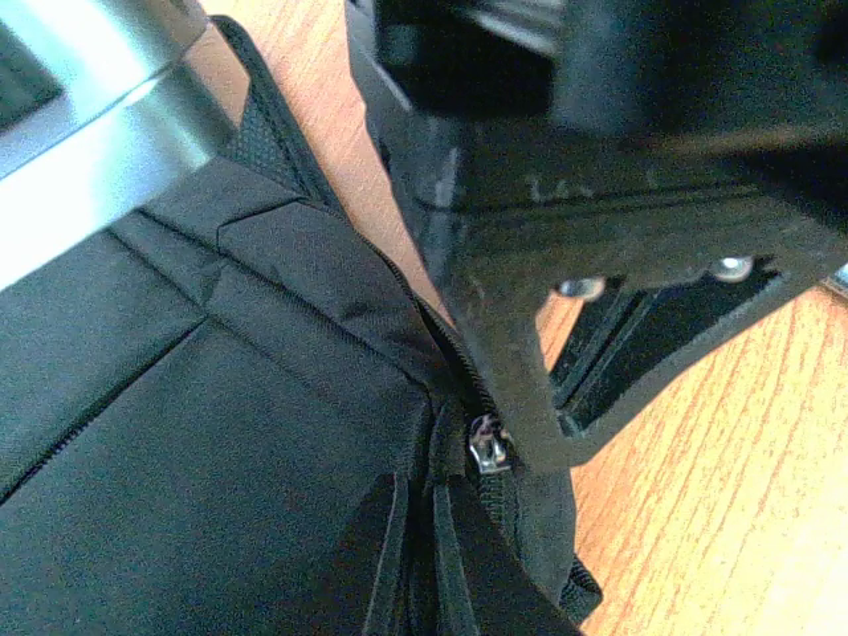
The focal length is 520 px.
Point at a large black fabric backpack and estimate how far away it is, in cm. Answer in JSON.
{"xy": [255, 443], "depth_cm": 17.4}
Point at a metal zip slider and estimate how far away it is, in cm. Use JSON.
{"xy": [490, 443], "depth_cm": 12.3}
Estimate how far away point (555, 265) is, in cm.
5.6
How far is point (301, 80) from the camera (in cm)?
30.1
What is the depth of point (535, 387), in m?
0.084
